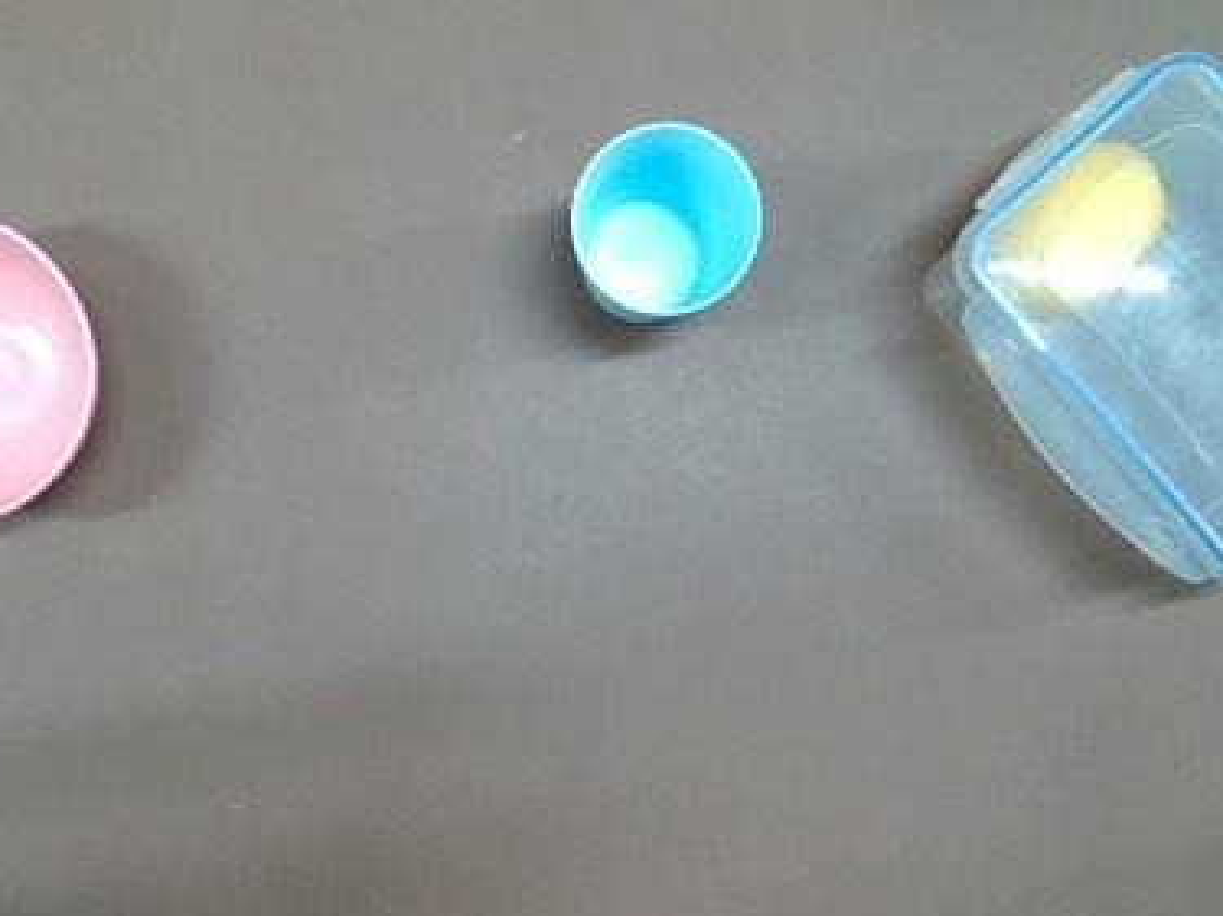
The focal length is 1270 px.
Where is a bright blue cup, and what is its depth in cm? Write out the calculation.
Position in the image: (670, 200)
Edges: (574, 250), (757, 189)
Span in the image = √((757 − 574)² + (250 − 189)²) = 193 px
Actual span ≈ 8.3 cm
Distance = focal length × actual span / span in the image = 1270 × 8.3 / 193 = 54.6 cm
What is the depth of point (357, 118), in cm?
57.7
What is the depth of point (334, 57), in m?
0.574
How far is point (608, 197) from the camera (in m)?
0.556
